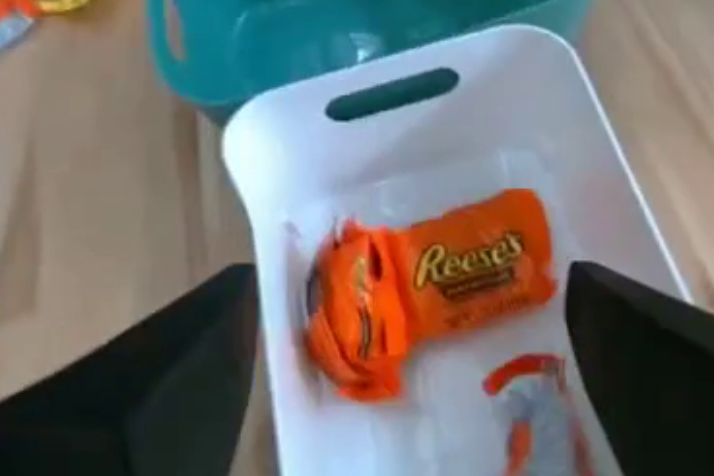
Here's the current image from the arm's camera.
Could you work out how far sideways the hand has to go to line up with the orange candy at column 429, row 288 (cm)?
Around 1.7 cm right.
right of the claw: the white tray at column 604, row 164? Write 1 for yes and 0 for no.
1
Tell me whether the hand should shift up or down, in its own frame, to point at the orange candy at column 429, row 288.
Move the gripper down.
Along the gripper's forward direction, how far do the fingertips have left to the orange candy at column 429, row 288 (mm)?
The orange candy at column 429, row 288 is 129 mm ahead.
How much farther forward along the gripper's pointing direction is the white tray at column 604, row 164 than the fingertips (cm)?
Roughly 11.7 cm ahead of the tips.
